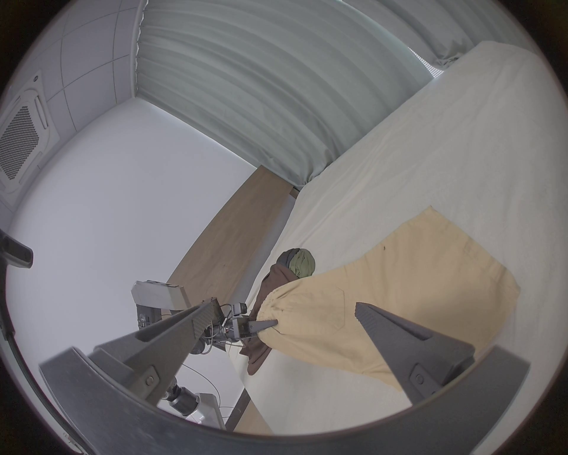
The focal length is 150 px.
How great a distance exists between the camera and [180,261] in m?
0.880

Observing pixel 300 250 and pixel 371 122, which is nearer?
pixel 300 250

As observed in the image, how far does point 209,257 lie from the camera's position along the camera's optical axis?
957mm

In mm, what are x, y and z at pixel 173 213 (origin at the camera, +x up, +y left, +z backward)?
(107, 805, -973)

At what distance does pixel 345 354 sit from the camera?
0.206 m

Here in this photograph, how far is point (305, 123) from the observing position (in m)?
1.008

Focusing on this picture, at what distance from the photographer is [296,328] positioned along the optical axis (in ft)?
0.963

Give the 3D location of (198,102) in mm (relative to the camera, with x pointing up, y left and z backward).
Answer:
(1170, 795, -1071)

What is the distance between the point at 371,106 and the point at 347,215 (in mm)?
840

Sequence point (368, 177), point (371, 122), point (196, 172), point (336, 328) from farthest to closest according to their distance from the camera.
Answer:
point (196, 172) → point (371, 122) → point (368, 177) → point (336, 328)

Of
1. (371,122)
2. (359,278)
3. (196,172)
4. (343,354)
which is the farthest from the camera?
(196,172)

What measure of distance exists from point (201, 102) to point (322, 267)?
167.0cm

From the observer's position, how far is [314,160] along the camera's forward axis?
1232mm

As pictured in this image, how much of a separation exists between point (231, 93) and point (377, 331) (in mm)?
1534

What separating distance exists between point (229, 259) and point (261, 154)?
3.289ft

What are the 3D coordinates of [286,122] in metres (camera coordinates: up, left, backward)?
(0.825, -0.024, -1.061)

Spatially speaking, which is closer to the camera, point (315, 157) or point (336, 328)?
point (336, 328)

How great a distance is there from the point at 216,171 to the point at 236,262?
2.741ft

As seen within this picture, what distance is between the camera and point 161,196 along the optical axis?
0.970m

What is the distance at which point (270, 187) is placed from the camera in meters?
1.393

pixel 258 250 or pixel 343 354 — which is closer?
pixel 343 354

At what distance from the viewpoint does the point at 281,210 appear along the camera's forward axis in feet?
4.410

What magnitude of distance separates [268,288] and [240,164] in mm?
1231
